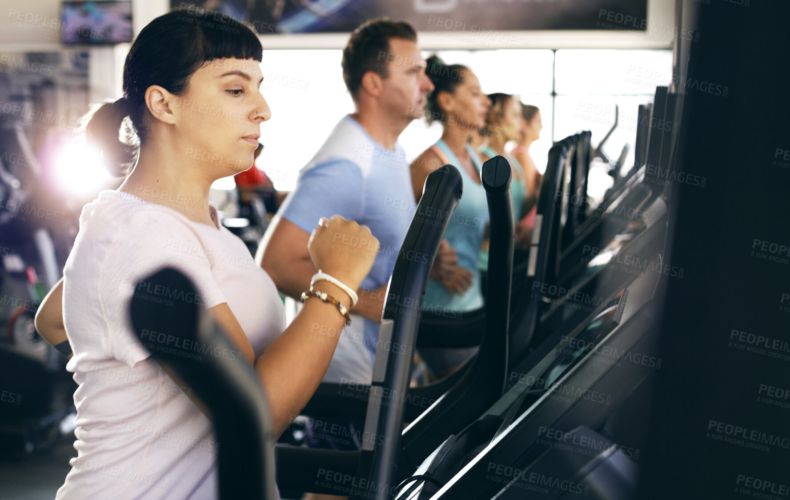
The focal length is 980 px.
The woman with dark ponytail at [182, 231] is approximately thirty-nine centimetres in width.
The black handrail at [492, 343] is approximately four centimetres in width.
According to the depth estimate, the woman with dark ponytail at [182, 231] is one hundred thirty centimetres from the camera.
